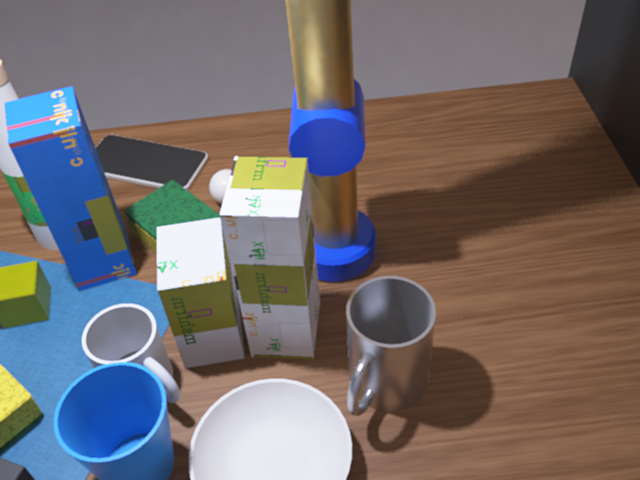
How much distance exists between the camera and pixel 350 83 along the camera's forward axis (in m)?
0.626

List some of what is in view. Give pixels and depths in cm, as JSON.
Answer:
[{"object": "cup", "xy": [117, 423], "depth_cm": 64.5}]

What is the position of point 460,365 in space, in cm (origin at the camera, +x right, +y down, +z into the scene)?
(13.7, 12.2, 69.9)

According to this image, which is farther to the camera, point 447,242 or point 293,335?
point 447,242

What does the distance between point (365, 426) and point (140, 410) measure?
204 millimetres

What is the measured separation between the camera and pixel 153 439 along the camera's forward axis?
563 mm

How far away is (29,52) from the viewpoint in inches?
90.29

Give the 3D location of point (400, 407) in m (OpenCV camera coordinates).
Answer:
(0.075, 0.155, 0.664)

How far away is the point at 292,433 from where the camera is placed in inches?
25.79

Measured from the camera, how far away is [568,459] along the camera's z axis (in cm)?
62.8

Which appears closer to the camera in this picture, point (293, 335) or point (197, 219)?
point (293, 335)

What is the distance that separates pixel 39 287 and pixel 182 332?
0.610 ft

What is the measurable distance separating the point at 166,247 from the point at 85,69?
5.717 ft

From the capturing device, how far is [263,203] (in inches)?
22.63

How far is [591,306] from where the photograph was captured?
0.738 metres

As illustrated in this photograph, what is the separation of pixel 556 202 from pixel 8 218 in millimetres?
659

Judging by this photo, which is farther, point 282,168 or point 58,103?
point 58,103

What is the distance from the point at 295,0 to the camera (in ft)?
1.839
